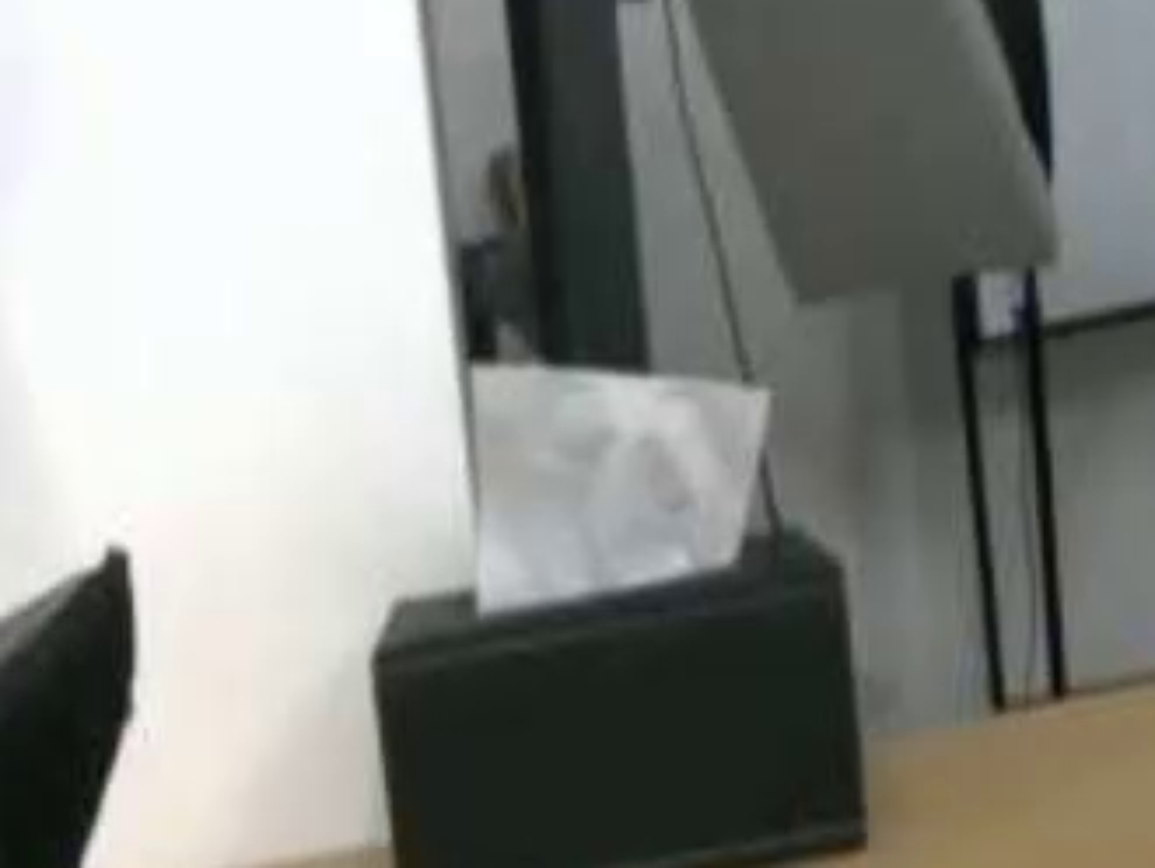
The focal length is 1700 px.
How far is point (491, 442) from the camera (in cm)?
73.7
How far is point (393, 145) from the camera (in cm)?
83.5
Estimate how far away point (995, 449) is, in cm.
295.9
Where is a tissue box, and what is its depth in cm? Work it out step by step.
Location: (659, 736)
Opposite edges: (387, 772), (851, 685)
Size in pixels = sqrt((851 - 387)^2 + (772 - 685)^2) = 472 px
Real size: about 19.5 cm
Depth = focal length * real size / size in pixels = 1700 * 19.5 / 472 = 70.2 cm
